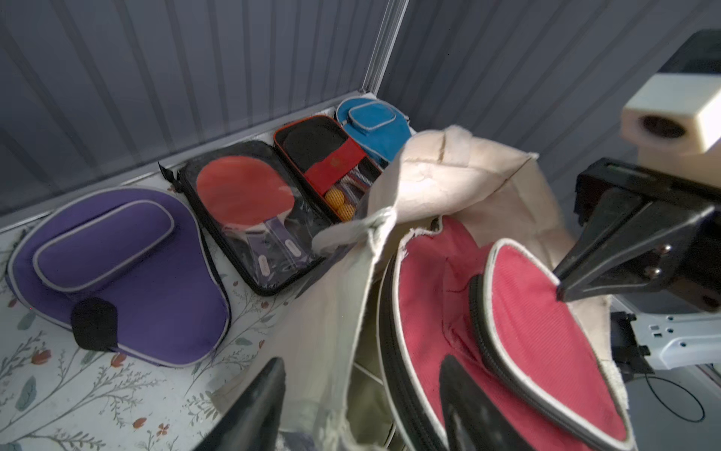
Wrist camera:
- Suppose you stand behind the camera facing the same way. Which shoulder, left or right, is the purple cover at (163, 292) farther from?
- right
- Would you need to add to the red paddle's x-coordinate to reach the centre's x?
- yes
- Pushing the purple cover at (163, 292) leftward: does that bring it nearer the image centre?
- no
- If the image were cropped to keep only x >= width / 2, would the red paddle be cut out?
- yes
